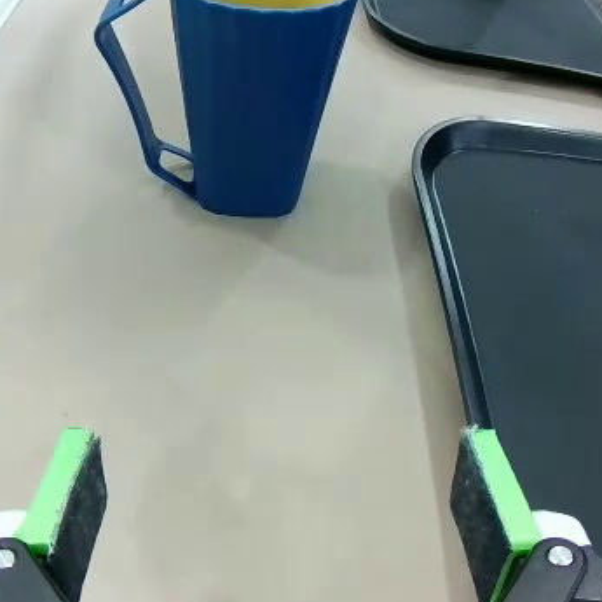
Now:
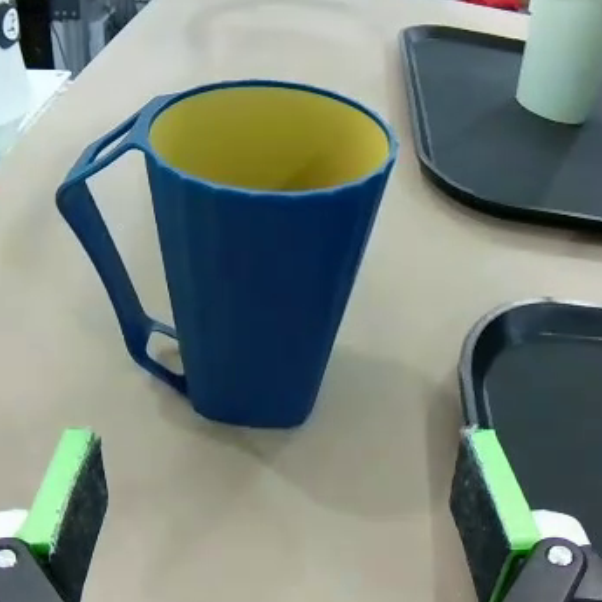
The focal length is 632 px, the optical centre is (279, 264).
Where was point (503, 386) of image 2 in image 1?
[449, 188]
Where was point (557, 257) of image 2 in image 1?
[490, 91]
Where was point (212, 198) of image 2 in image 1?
[231, 16]
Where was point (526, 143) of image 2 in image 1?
[459, 2]
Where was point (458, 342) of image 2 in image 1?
[409, 150]
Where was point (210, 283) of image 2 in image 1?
[225, 85]
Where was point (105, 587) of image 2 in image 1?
[150, 345]
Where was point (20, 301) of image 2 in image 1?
[38, 142]
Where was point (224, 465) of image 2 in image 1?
[232, 246]
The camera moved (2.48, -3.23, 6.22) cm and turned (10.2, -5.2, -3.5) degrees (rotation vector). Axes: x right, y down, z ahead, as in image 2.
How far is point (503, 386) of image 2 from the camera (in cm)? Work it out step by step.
In image 1: (449, 188)
Lens distortion: too large to triangulate
Depth ≈ 26.4 cm
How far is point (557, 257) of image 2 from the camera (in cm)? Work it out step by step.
In image 1: (490, 91)
Lens distortion: too large to triangulate
Depth ≈ 34.5 cm
